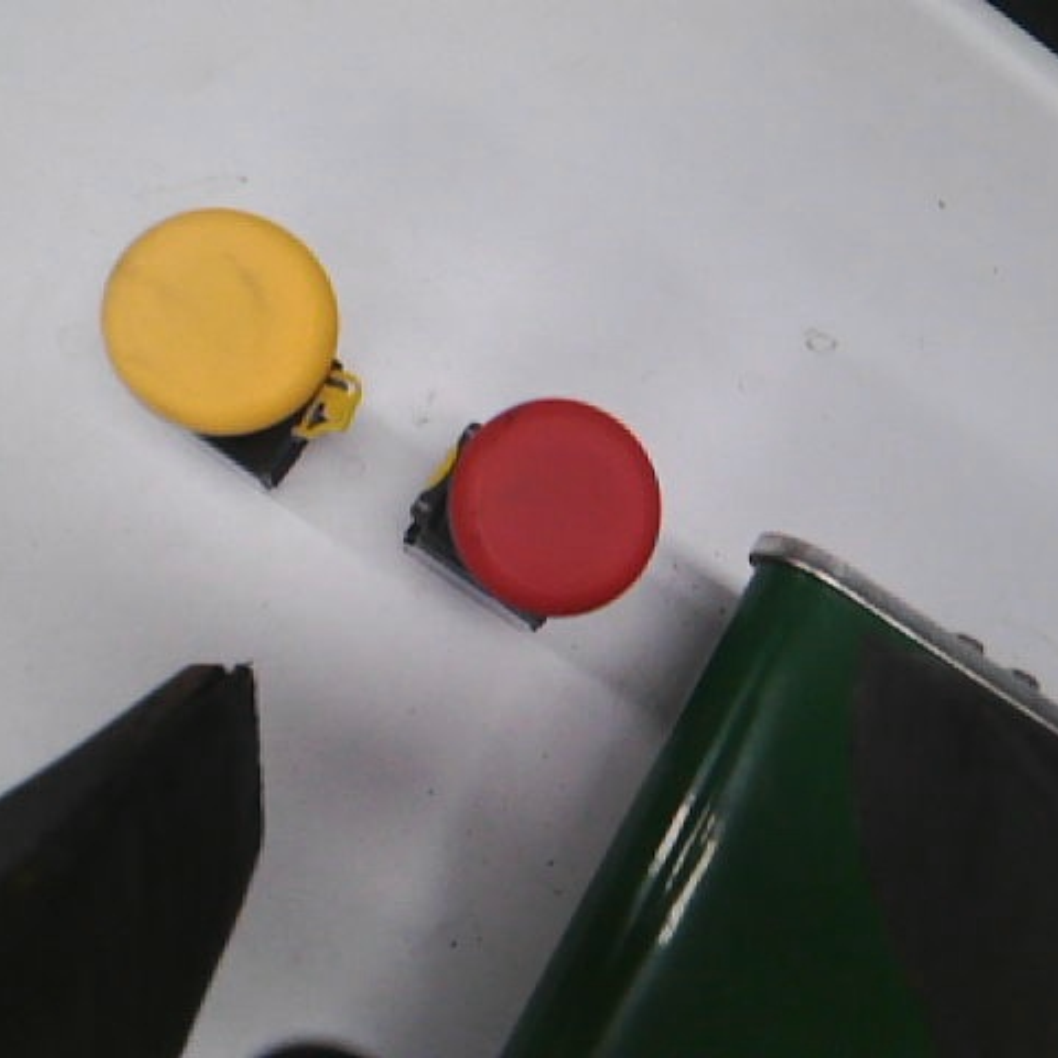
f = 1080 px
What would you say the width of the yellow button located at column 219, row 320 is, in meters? 0.038 meters
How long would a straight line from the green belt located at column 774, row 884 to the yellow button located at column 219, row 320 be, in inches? 5.5 inches
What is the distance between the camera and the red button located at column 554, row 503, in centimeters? 19.3 centimeters
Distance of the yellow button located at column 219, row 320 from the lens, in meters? 0.185 meters
